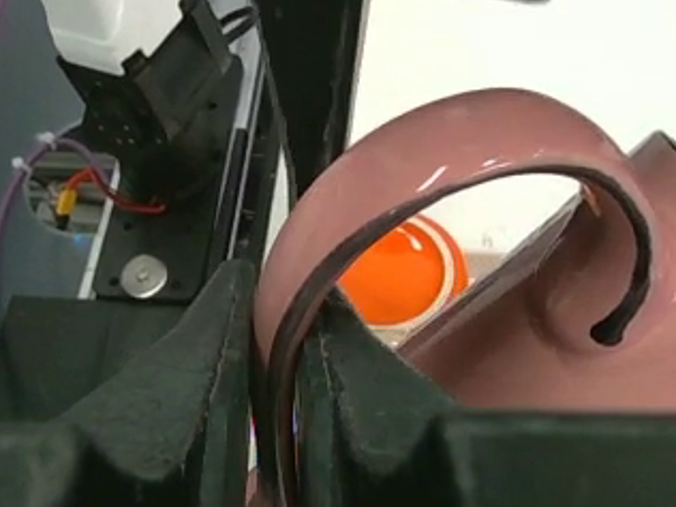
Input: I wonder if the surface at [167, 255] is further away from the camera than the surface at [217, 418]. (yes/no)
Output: yes
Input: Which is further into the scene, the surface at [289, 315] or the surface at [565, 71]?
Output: the surface at [565, 71]
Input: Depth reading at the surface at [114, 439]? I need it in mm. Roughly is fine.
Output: 76 mm
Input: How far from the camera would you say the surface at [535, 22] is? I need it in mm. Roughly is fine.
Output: 607 mm
